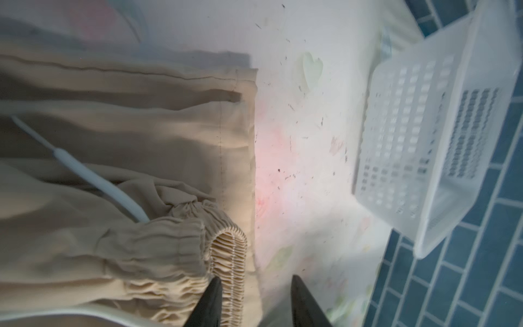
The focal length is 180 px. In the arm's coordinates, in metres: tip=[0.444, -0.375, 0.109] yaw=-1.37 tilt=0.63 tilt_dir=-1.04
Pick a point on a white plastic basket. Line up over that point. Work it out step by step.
White plastic basket: pixel (440, 92)
Where the gripper would land: (195, 212)
Offset right in the picture ≈ 0.238 m
Offset up in the picture ≈ 0.103 m
Picture right, in the arm's axes = (cos(yaw), sin(yaw)) = (cos(-1.37), sin(-1.37)) = (0.199, -0.980)
Picture up, in the arm's axes = (-sin(yaw), cos(yaw)) = (0.980, 0.199)
Move = offset right × picture right + offset up × picture up = 0.238 × (0.199, -0.980) + 0.103 × (0.980, 0.199) = (0.148, -0.213) m
Goal = tip + move = (0.444, -0.375) + (0.148, -0.213) = (0.592, -0.588) m
Distance to move = √(0.148² + (-0.213)²) = 0.259 m
Already lined up (within 0.02 m)? 0.259 ≥ 0.02, so no
